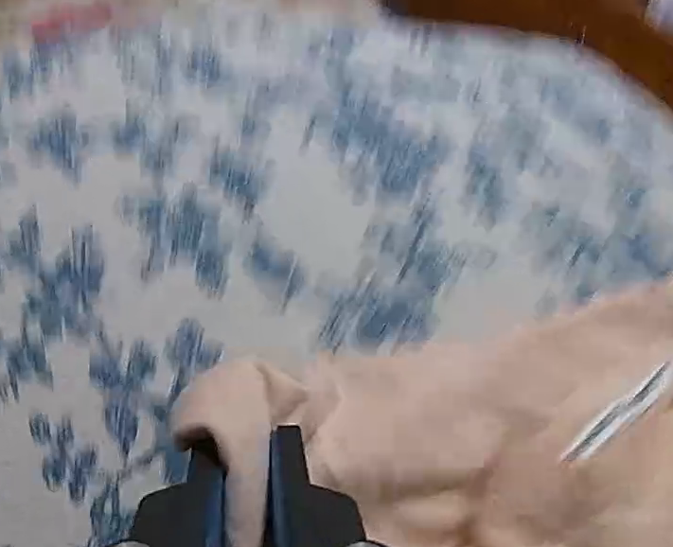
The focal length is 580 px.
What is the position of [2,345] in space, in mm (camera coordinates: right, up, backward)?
(-107, -23, -165)

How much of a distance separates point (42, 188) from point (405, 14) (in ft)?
4.751

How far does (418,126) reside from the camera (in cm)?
33.7

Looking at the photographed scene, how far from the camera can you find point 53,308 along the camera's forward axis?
0.595 ft

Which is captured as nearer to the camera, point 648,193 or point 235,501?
point 235,501

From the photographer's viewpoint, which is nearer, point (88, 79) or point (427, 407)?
point (427, 407)

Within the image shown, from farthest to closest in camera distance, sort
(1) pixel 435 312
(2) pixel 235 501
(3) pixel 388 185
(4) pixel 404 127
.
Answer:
1. (4) pixel 404 127
2. (3) pixel 388 185
3. (1) pixel 435 312
4. (2) pixel 235 501

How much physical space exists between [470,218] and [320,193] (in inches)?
3.00

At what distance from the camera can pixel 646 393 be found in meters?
0.198

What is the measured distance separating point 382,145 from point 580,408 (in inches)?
7.07

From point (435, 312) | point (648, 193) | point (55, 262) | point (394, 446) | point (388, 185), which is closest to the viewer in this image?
point (394, 446)

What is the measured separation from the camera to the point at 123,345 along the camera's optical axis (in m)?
0.178

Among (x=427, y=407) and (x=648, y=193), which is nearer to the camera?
(x=427, y=407)

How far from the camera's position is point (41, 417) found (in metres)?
0.153

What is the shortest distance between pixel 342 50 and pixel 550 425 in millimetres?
303

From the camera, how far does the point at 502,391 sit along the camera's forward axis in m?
0.184

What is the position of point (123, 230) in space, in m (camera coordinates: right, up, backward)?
(-0.082, 0.017, -0.215)

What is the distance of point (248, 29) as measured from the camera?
1.257 ft

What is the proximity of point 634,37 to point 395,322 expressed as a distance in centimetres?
150.7

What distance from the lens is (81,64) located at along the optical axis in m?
0.300

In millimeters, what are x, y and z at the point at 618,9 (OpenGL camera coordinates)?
(795, 713, -1344)

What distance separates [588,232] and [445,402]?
0.599ft

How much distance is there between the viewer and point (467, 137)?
0.342m
